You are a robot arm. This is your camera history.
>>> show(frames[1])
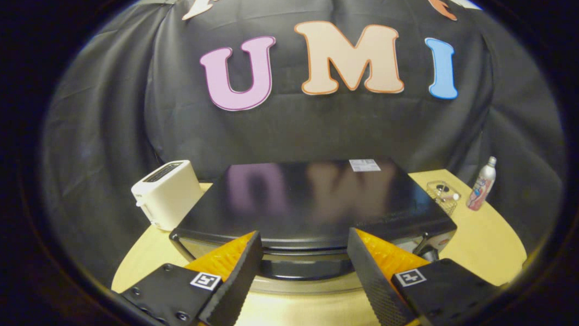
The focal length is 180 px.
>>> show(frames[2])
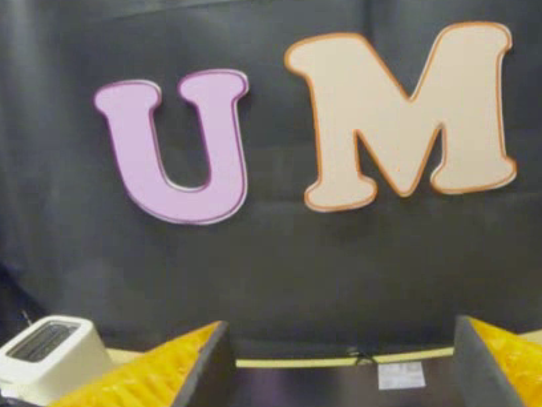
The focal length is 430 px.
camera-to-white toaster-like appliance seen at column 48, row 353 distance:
573 millimetres
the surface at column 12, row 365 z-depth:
520 millimetres
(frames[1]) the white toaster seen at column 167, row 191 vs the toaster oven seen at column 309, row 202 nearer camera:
the toaster oven
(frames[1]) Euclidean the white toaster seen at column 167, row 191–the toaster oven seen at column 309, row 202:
400 millimetres
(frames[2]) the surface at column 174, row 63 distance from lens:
685 millimetres
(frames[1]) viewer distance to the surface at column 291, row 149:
618 millimetres
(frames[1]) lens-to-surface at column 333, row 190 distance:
222 millimetres
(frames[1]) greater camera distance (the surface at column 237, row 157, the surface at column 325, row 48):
the surface at column 237, row 157
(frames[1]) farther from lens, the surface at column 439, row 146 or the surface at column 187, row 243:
the surface at column 439, row 146
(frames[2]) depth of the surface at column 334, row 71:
622 millimetres
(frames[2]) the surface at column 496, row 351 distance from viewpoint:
110 millimetres
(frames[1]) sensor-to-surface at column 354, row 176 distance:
249 millimetres
